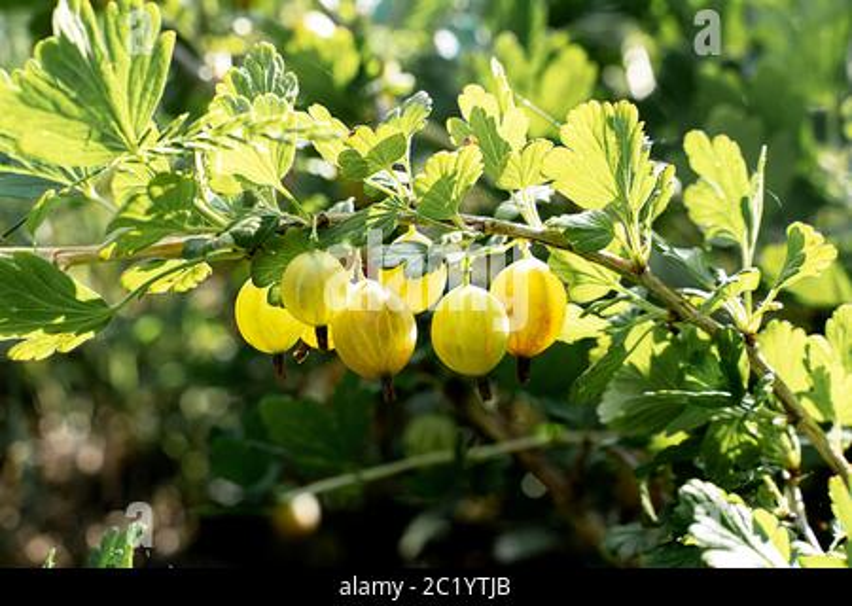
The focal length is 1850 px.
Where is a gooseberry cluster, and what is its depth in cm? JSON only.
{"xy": [394, 307], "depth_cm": 37.0}
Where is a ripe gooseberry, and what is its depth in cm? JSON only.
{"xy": [531, 309], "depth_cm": 37.0}
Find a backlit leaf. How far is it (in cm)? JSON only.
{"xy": [716, 186], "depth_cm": 40.5}
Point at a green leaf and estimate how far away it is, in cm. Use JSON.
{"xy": [256, 120], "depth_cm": 34.6}
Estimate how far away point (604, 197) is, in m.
0.374
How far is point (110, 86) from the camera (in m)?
0.347
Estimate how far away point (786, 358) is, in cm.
40.8
